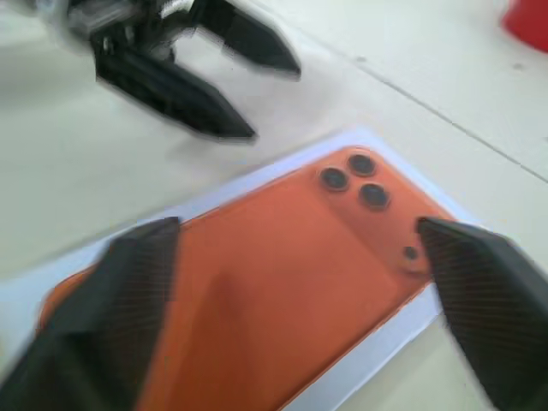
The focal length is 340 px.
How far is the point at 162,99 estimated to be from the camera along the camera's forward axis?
0.510ft

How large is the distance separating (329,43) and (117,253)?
0.946 feet

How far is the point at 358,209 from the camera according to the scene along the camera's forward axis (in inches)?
6.64

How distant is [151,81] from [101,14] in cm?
3.8

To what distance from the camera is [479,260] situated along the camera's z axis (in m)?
0.071

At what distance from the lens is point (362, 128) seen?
0.226m

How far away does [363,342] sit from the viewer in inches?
4.84

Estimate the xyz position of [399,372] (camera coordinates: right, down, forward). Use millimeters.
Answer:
(46, 60, 119)

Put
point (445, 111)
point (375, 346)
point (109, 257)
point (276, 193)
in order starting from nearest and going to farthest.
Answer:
point (109, 257), point (375, 346), point (276, 193), point (445, 111)

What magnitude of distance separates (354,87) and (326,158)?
0.312 feet

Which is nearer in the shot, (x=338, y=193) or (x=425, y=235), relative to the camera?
(x=425, y=235)

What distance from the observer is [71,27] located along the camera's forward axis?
15.3 centimetres

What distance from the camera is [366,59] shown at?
0.290 m

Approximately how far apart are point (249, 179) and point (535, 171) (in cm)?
19.1

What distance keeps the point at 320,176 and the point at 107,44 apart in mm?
123

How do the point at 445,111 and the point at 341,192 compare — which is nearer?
the point at 341,192

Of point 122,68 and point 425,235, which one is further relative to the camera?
point 122,68

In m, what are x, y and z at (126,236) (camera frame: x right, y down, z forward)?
(-0.033, 0.007, 0.078)

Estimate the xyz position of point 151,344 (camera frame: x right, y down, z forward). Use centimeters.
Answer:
(-2.6, 3.0, 7.2)

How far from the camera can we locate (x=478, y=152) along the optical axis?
0.226 m

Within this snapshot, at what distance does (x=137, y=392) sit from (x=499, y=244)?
8.1 centimetres

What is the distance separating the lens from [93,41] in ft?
0.511

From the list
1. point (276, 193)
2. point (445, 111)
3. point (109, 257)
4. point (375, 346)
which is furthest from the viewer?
point (445, 111)
